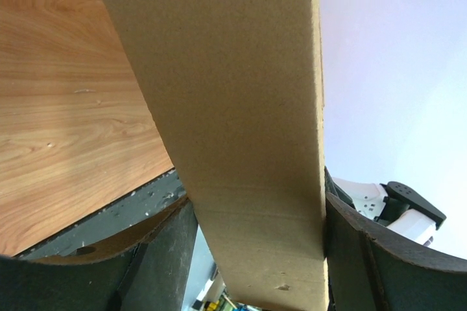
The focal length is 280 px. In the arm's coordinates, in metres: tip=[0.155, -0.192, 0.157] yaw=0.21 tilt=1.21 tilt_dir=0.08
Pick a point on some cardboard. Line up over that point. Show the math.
Cardboard: pixel (224, 55)
Spot straight below the gripper: (35, 110)
Offset right in the picture ≈ -0.002 m
Offset up in the picture ≈ 0.083 m
Picture right, in the arm's axes = (cos(yaw), sin(yaw)) = (cos(0.21), sin(0.21)) = (0.978, 0.208)
Picture up, in the arm's axes = (-sin(yaw), cos(yaw)) = (-0.208, 0.978)
Move = offset right * picture right + offset up * picture up = -0.002 * (0.978, 0.208) + 0.083 * (-0.208, 0.978) = (-0.019, 0.081) m
Target = tip + move = (0.155, -0.192) + (-0.019, 0.081) = (0.136, -0.111) m
Distance to move = sqrt((-0.019)^2 + 0.081^2) = 0.083 m
Lined up already (within 0.02 m)? 0.083 >= 0.02, so no
